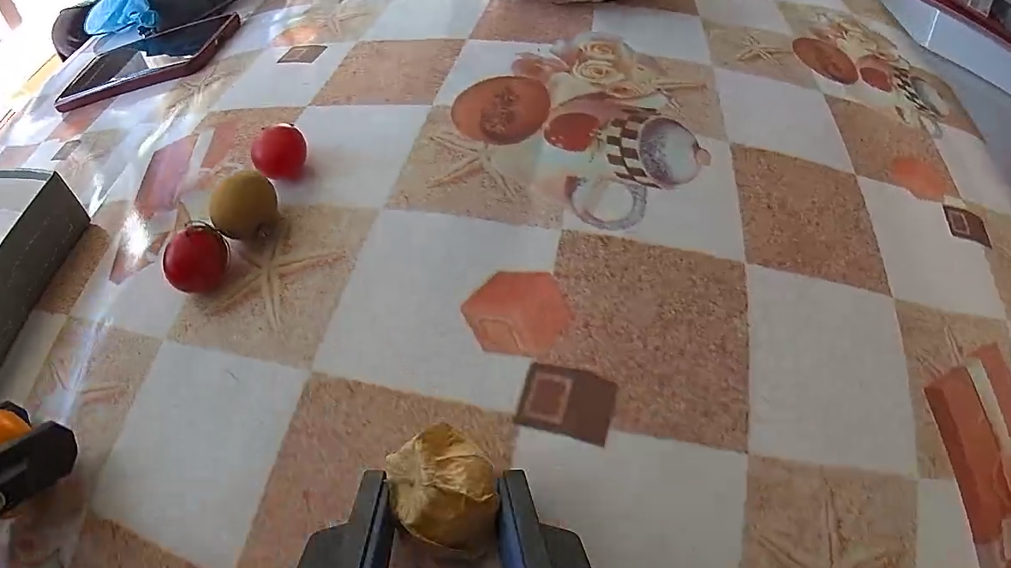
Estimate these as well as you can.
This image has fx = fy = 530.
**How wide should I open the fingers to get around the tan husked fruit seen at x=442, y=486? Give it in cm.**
approx. 2.2 cm

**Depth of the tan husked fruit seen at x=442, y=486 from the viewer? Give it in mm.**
approx. 103 mm

